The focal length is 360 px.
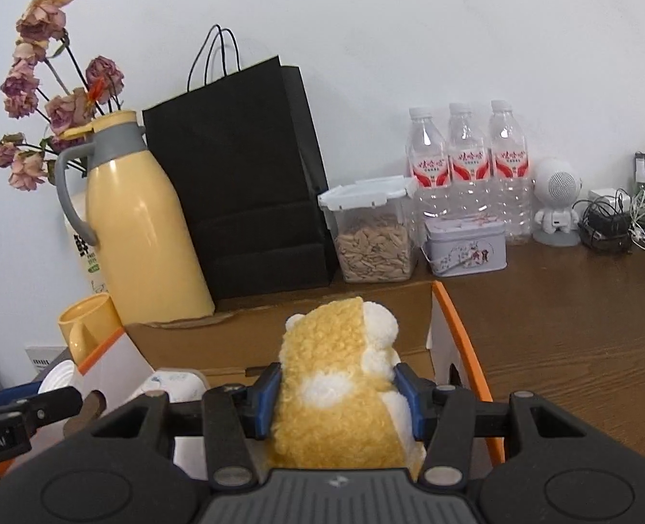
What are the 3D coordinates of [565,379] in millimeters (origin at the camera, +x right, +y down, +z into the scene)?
(196, 92, 230)

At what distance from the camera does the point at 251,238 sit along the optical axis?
0.519 metres

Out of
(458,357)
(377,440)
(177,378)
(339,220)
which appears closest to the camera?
(377,440)

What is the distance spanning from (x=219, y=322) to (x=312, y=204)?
22.0 cm

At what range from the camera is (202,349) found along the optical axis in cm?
34.3

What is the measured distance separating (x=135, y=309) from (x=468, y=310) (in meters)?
0.410

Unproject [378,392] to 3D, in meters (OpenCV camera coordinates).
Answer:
(0.017, 0.041, 0.107)

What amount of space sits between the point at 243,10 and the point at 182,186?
1.067 feet

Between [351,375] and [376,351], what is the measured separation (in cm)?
1.6

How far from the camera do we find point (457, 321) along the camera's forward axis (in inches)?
8.80

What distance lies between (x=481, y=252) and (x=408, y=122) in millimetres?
235

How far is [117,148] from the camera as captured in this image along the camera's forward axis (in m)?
0.388

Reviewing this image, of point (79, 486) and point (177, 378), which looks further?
point (177, 378)

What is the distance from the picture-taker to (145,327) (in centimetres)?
34.2

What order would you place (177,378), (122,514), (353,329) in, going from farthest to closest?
(177,378) > (353,329) > (122,514)

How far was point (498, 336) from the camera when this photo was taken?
31.1 cm

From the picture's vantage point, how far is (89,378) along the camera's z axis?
0.275 meters

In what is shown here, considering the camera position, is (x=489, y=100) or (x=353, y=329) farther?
(x=489, y=100)

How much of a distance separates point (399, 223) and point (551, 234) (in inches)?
10.58

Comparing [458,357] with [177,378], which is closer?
[458,357]

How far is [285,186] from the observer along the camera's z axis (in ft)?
1.570

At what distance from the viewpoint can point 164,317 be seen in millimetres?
433

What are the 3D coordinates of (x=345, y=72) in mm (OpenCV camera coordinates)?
(32, -301, 511)
